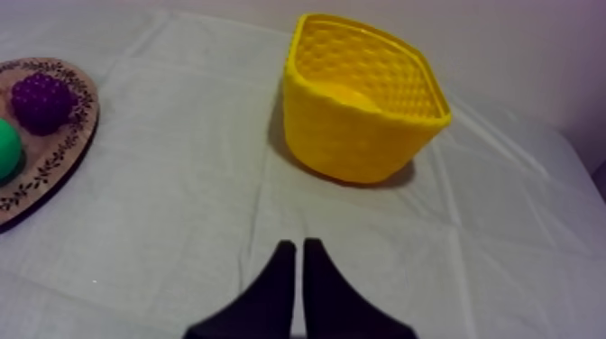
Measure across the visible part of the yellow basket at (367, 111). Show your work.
Physical size ≈ 15.8 cm
Opposite edges: (283, 81), (441, 128)
Size in the image = √((441 − 283)² + (128 − 81)²) = 165 px
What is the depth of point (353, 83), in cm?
50.5
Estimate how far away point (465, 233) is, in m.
0.38
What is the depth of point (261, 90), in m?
0.46
